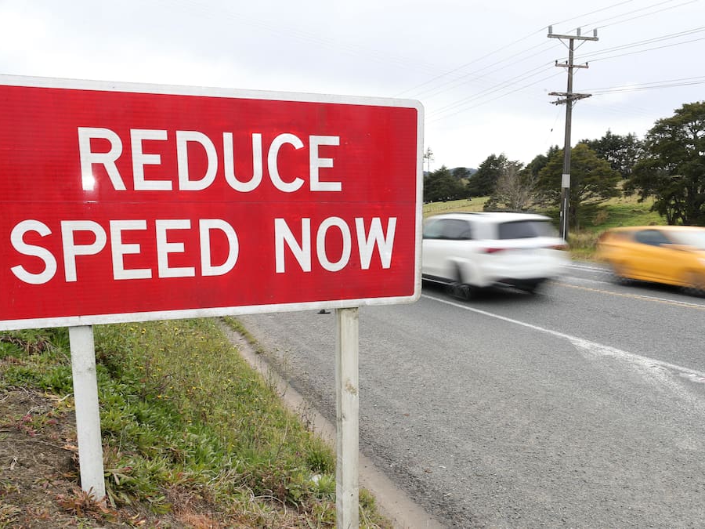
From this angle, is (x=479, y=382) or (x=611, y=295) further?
(x=611, y=295)

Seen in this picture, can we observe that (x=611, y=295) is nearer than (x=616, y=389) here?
No

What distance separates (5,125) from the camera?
170 cm

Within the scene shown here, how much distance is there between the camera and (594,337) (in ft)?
23.4

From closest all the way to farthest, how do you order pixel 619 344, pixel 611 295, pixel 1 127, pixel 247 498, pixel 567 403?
pixel 1 127
pixel 247 498
pixel 567 403
pixel 619 344
pixel 611 295

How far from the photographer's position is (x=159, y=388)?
4.10 m

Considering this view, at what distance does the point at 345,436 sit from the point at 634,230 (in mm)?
12161

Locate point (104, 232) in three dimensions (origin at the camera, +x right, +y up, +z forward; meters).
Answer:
(-0.85, 0.11, 1.81)

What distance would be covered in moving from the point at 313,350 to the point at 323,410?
1.92 m

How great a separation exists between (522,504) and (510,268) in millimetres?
6594

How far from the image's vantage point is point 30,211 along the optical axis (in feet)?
5.69

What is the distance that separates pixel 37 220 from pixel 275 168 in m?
0.81

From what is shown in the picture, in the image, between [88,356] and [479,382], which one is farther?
[479,382]

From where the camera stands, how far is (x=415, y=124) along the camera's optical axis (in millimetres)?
2137

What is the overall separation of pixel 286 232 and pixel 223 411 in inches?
97.9

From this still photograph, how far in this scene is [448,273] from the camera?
10370 mm

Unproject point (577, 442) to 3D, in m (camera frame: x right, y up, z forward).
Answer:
(1.79, -1.41, 4.09)

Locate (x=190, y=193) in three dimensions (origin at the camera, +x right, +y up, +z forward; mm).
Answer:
(-576, 255, 1875)

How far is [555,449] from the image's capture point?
3.99m

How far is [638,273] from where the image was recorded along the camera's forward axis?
11.5 m

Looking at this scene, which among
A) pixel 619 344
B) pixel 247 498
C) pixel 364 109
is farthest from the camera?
pixel 619 344

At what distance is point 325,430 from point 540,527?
191cm

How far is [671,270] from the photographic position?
1065 centimetres
